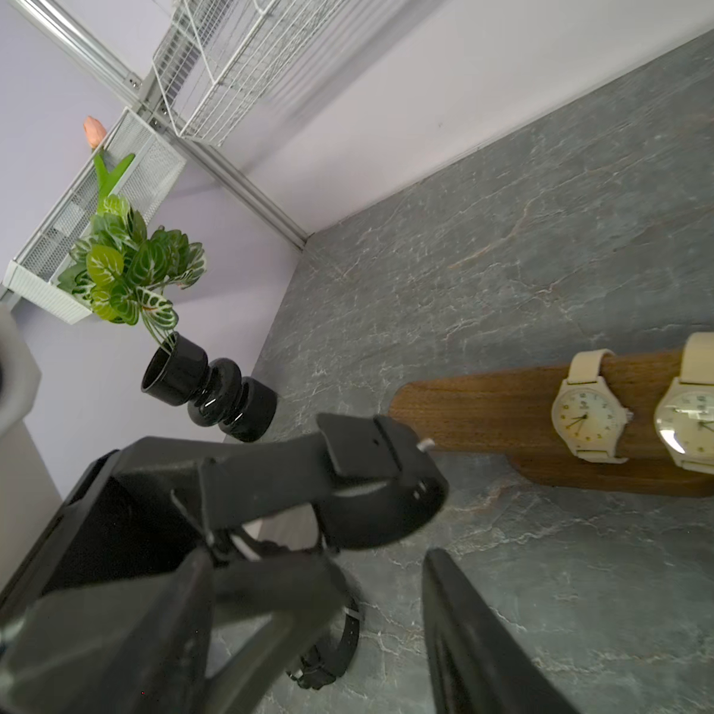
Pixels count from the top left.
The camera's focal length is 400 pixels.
lateral correction for the chunky watch at 705,422: Right by 17 centimetres.
fingertip plane to the chunky watch at 705,422: 8 centimetres.
